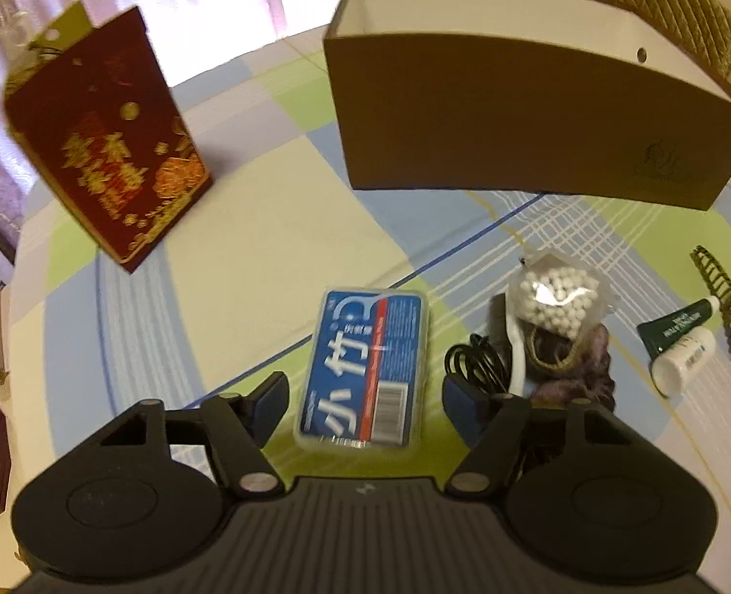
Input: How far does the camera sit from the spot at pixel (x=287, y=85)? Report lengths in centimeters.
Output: 35 cm
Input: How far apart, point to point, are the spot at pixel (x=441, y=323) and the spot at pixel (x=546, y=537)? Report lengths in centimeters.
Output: 16 cm
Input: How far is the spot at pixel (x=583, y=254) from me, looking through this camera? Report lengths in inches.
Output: 8 in
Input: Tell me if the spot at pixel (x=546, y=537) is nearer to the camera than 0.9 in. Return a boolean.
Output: false
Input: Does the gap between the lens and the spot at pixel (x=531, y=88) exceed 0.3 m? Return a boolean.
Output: false
